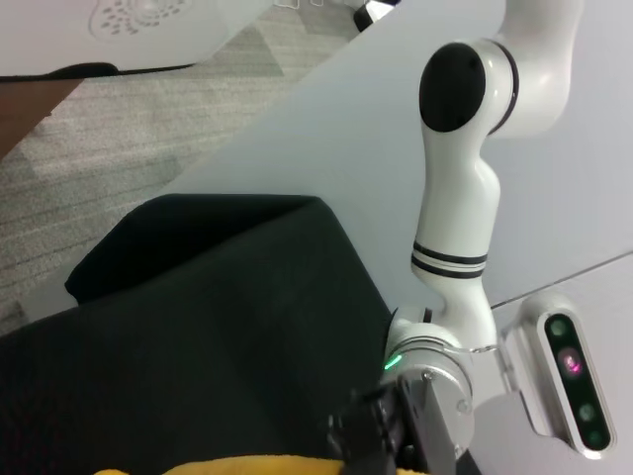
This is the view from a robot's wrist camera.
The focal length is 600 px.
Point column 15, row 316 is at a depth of 122.0 cm.
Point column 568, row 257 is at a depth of 72.7 cm.
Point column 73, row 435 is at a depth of 42.7 cm.
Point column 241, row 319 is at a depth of 60.4 cm.
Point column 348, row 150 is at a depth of 82.3 cm.
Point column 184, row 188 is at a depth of 96.7 cm.
